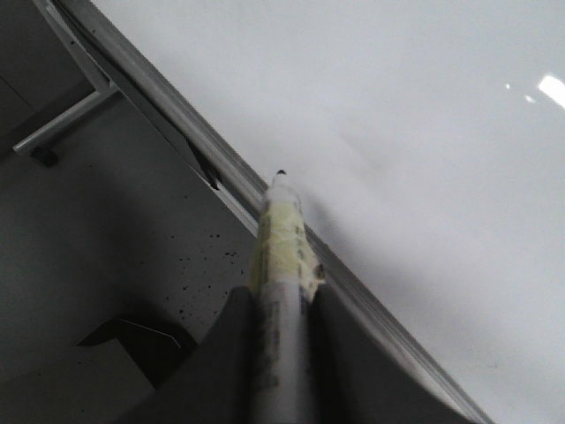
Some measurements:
Going straight from point <319, 102> to the taped marker at <280, 238> covers 0.135 m.
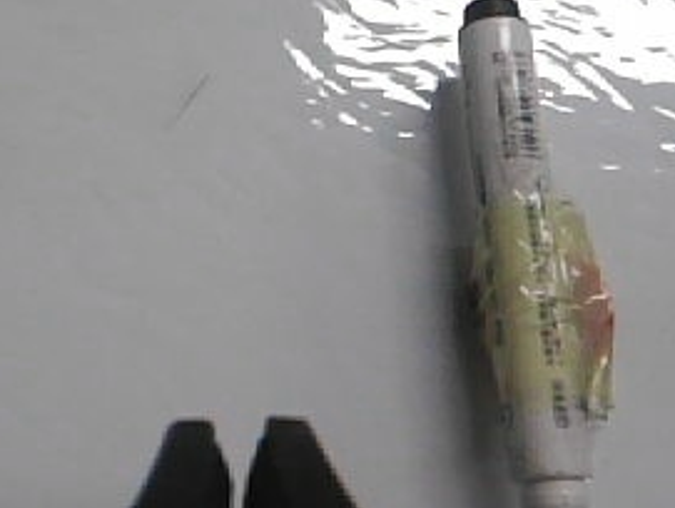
Going straight from point <215, 382> to the marker at <534, 297> covers 0.070 m.
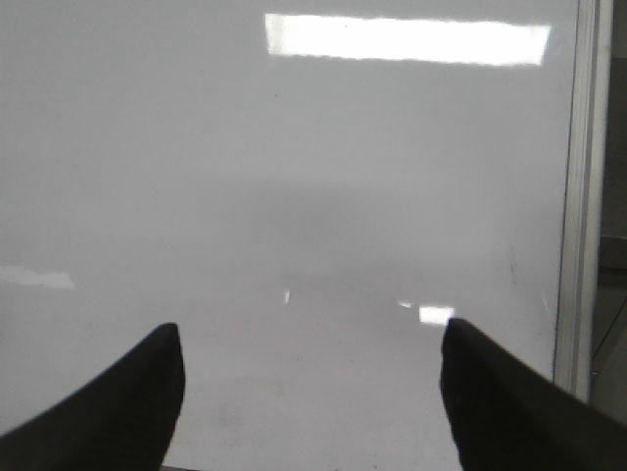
Going straight from point <314, 212> to the bare board at <295, 177> covers 0.024 m.
